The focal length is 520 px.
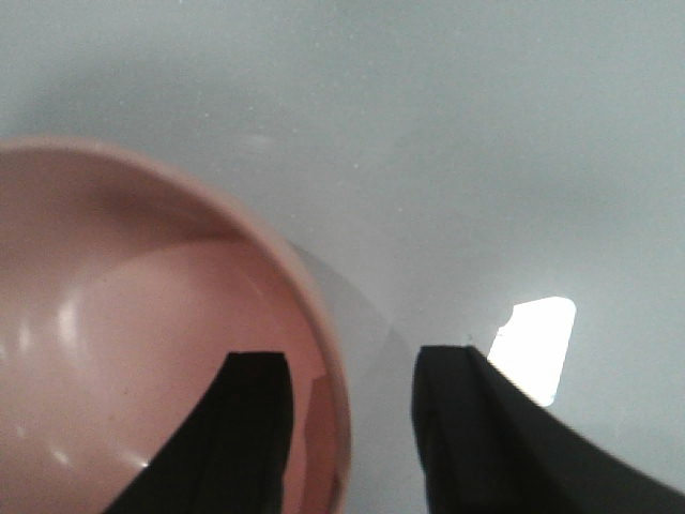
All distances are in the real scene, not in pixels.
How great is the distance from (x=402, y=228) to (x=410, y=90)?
4.4cm

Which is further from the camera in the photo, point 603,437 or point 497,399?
point 603,437

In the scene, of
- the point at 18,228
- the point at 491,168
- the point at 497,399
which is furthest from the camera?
the point at 491,168

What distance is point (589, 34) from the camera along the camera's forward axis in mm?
159

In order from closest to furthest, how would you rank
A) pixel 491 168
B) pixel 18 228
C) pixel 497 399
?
pixel 497 399
pixel 18 228
pixel 491 168

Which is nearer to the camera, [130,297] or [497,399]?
[497,399]

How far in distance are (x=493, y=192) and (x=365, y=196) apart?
4.2 cm

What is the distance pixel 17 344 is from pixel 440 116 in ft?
0.486

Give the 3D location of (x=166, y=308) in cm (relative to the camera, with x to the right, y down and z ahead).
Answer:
(-5.8, 2.0, 16.9)

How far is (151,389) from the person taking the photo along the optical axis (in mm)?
171

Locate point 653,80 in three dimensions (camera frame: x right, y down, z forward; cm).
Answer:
(9.3, -5.0, 15.9)

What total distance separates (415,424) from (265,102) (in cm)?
10.8

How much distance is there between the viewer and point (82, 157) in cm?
13.7

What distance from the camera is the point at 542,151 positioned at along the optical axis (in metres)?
0.167

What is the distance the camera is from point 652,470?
0.568 ft

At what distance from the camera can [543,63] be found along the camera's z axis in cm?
16.2

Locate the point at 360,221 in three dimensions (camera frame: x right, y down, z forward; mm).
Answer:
(4, -8, 170)

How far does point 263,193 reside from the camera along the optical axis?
6.78 inches

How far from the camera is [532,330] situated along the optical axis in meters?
0.172

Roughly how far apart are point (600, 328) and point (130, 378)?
0.500 ft

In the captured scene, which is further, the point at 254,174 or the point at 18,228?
the point at 254,174

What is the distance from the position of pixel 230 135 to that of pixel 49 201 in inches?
2.17

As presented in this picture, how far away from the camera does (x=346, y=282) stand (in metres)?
0.176
